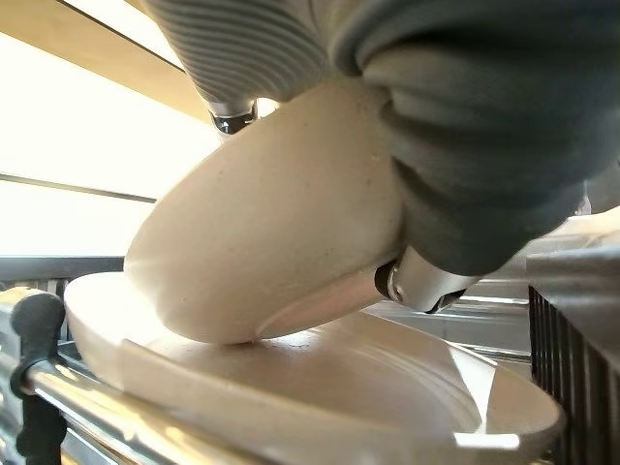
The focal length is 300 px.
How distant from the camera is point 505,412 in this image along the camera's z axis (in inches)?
4.04

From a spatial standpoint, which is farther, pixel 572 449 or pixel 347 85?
pixel 572 449

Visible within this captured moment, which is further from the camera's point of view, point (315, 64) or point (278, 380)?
point (278, 380)

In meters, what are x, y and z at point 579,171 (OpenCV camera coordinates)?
(0.048, -0.014, 0.055)

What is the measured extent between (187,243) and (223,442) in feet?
0.186

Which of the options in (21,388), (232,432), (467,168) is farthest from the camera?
(21,388)

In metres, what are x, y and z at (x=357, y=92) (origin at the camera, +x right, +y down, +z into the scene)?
(0.009, -0.035, 0.068)

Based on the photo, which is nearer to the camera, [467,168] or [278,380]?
[467,168]

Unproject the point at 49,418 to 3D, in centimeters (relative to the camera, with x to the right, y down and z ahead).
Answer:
(-13.1, 8.2, 14.8)

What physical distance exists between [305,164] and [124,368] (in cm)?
8.3

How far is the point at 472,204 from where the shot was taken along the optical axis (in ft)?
0.205

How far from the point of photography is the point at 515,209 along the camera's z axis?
6.1 centimetres

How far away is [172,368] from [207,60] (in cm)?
8.6

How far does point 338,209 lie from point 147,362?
0.234 feet

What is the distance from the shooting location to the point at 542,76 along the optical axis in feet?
0.145

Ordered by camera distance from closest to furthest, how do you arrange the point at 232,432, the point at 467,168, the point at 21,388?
the point at 467,168, the point at 232,432, the point at 21,388

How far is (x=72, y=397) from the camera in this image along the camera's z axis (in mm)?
98

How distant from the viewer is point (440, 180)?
61 millimetres

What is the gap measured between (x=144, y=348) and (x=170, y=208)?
44 mm

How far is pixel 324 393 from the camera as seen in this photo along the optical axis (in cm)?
9.9

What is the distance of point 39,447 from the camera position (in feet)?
0.470

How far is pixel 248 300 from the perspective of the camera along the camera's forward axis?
0.319 ft

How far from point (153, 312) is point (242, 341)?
37 millimetres
